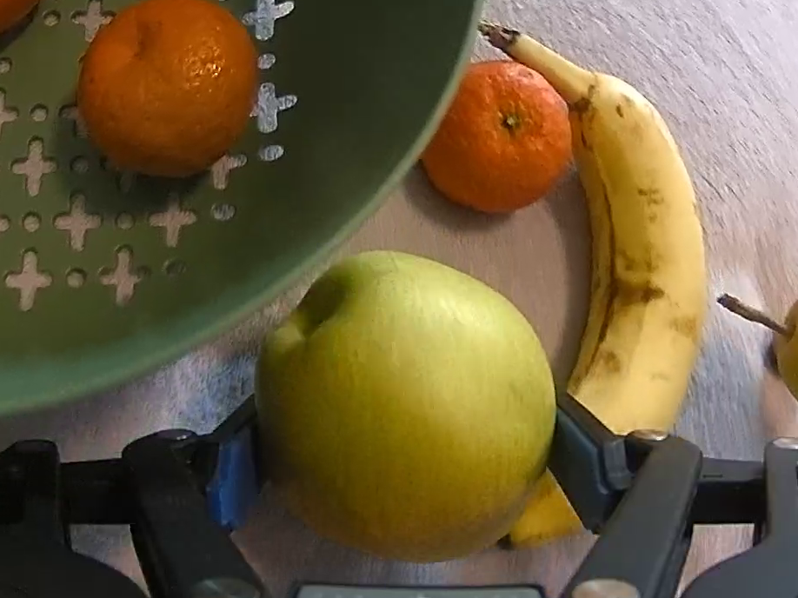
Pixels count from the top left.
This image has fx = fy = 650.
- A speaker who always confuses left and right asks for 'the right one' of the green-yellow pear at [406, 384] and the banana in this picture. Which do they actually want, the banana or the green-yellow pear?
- the green-yellow pear
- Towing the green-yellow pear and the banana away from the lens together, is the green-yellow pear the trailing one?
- yes
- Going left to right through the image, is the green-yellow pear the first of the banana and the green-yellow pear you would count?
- yes
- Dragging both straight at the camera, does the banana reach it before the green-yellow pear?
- no
